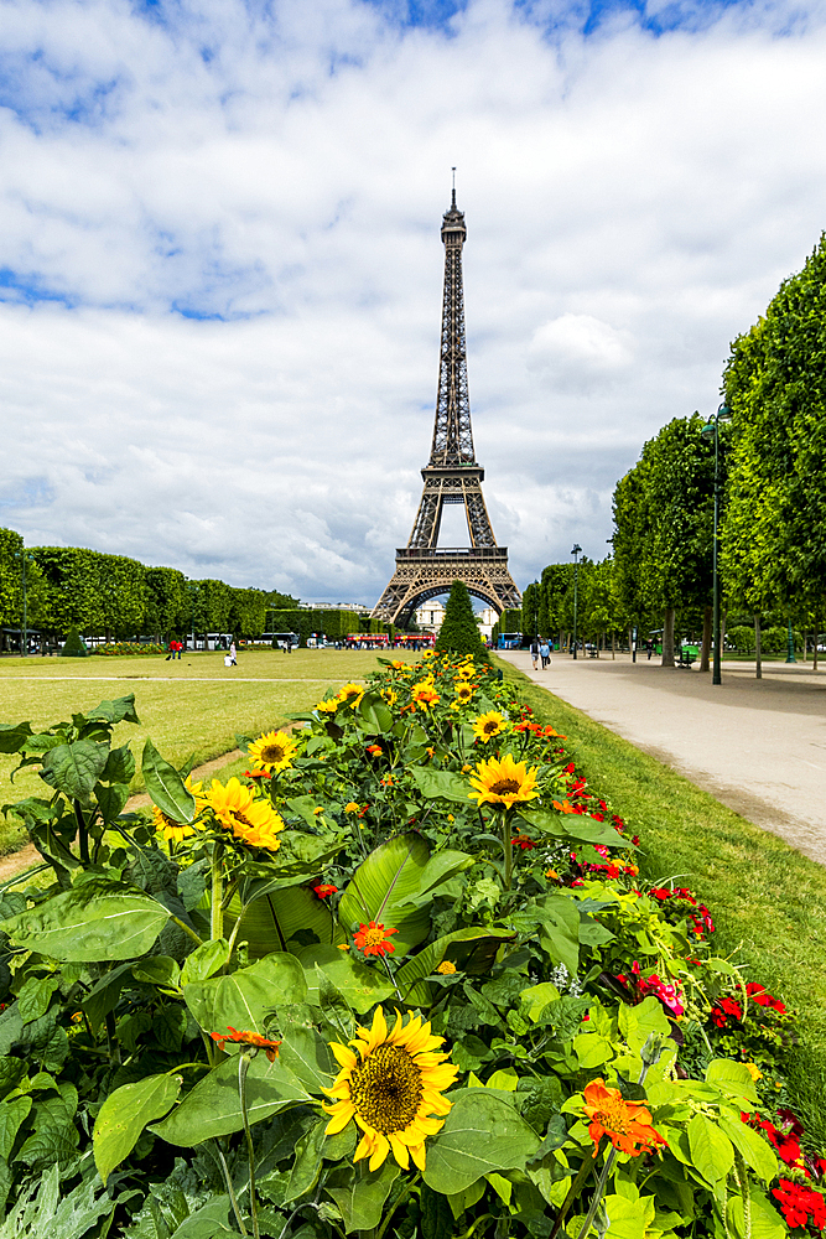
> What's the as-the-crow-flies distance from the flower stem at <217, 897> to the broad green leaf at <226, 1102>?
265 mm
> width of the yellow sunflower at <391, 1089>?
134 mm
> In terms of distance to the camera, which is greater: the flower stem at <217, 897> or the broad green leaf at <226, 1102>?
The flower stem
